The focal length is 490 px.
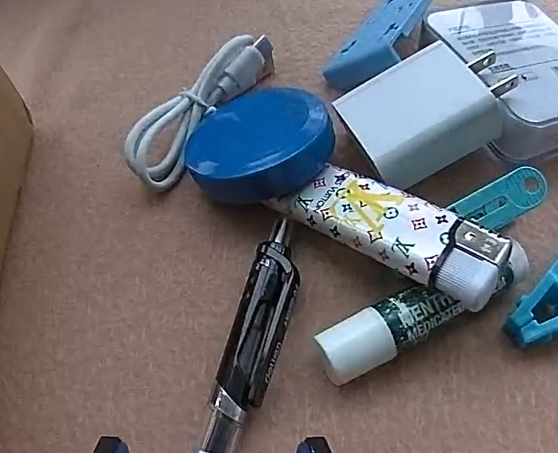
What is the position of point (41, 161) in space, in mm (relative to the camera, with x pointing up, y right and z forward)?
(30, -95, 186)

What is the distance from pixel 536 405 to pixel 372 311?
0.201 feet

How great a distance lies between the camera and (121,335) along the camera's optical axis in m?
0.145

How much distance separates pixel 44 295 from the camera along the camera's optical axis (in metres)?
0.154

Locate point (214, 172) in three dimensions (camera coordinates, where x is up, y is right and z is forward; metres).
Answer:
(0.017, -0.019, 0.152)

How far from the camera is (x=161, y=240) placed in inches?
6.41

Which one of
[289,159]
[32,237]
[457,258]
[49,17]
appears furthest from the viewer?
[49,17]

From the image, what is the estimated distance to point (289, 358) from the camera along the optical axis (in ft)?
0.460

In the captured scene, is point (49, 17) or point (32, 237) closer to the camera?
point (32, 237)

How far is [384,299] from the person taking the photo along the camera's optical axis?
0.450ft

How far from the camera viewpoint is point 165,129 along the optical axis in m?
0.187

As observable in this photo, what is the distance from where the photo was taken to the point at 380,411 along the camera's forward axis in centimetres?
13.1

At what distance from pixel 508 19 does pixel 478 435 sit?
0.167m

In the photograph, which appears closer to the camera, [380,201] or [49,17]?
[380,201]

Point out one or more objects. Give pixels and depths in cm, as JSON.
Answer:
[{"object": "patterned tube", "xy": [400, 232], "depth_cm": 13.2}, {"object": "blue round lid", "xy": [261, 145], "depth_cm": 15.4}, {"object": "black pen", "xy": [249, 360], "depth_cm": 13.1}, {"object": "lip balm", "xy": [400, 328], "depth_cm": 12.8}, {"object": "white charger", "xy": [424, 121], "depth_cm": 15.1}]

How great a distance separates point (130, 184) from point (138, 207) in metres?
0.012

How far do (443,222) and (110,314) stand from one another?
0.343ft

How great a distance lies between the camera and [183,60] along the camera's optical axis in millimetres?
212
